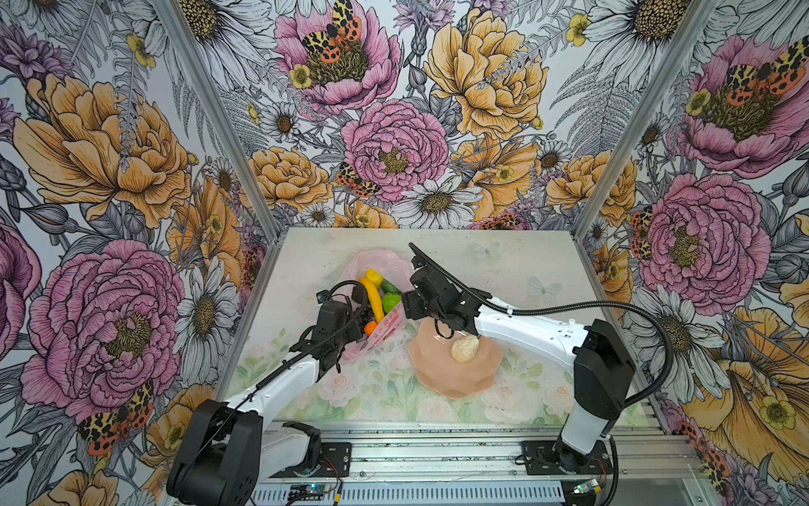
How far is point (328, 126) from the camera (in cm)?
95.2
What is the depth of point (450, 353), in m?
0.897
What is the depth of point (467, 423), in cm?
82.0
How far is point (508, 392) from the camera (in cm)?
85.8
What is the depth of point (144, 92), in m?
0.672
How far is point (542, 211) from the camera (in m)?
1.214
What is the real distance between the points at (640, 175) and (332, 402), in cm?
108.6
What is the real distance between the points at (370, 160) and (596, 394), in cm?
87.8
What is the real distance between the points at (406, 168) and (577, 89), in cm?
53.2
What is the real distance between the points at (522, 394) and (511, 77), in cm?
84.8
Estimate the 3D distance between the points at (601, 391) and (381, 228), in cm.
95.3
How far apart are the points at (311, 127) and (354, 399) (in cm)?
78.7
